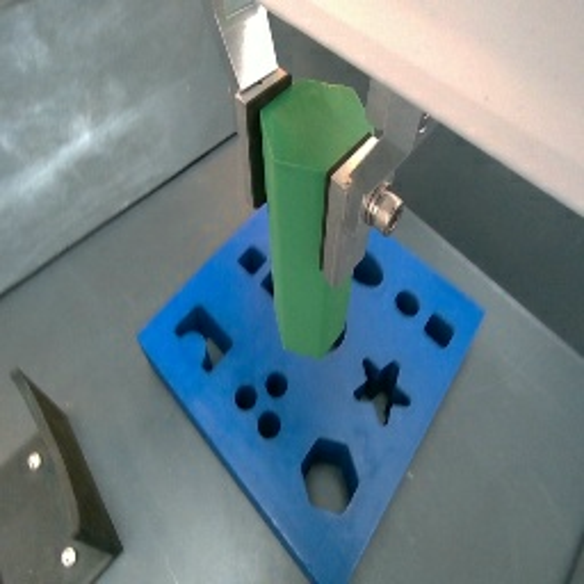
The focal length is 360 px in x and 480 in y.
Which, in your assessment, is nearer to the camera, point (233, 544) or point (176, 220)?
point (233, 544)

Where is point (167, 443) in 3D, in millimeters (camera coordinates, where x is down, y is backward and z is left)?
(106, -328, 109)

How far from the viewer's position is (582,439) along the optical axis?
0.323 metres

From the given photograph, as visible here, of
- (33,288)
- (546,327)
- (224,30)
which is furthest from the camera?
(33,288)

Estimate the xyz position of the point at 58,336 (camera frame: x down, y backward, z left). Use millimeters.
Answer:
(36, -380, 245)

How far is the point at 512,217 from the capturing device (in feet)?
1.186

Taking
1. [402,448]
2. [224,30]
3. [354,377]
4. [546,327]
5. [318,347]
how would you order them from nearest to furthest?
[224,30], [318,347], [402,448], [354,377], [546,327]

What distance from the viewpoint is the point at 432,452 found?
320mm

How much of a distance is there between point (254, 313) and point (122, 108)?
0.290 meters

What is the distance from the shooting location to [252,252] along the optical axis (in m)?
0.370

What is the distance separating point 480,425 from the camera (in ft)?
1.083

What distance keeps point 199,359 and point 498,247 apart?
12.75 inches

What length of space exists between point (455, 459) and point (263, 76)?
11.87 inches

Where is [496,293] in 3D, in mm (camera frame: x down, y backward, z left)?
(1, -395, -236)

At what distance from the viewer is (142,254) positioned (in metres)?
0.429

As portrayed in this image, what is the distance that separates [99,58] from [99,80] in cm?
2.1

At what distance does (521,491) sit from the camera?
30.4cm

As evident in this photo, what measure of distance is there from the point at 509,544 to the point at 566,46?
0.328 metres

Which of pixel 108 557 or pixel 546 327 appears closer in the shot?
pixel 108 557

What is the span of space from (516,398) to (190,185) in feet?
1.380

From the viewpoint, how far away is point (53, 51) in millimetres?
418

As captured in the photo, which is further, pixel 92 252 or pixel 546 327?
pixel 92 252

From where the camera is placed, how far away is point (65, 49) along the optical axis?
423 millimetres
